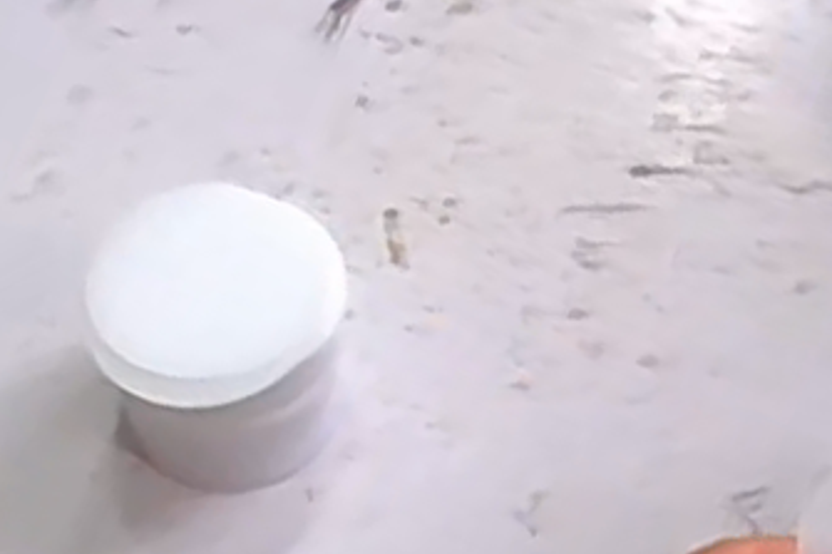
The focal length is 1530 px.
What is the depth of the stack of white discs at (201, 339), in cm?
40.9
